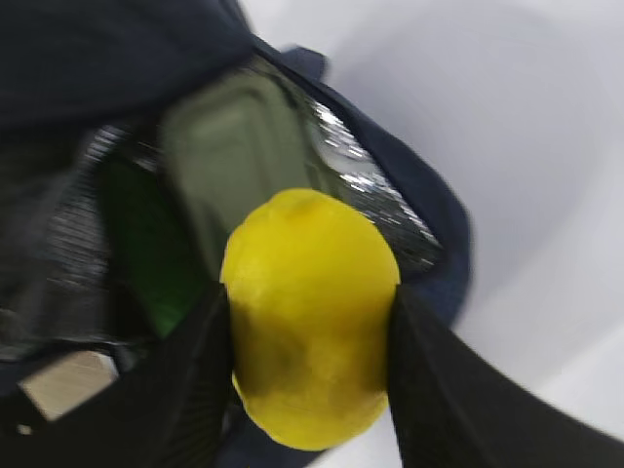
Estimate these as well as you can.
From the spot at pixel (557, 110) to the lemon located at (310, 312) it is 25.6 cm.
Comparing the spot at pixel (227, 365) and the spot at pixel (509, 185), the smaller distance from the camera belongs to the spot at pixel (227, 365).
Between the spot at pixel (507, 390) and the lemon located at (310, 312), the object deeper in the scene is the lemon located at (310, 312).
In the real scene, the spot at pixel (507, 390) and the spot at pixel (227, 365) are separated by 5.7 cm, point to point.
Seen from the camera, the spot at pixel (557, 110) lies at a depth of 29.3 cm.
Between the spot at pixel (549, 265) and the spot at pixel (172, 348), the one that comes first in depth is the spot at pixel (172, 348).
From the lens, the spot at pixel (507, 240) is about 29.7 cm away.
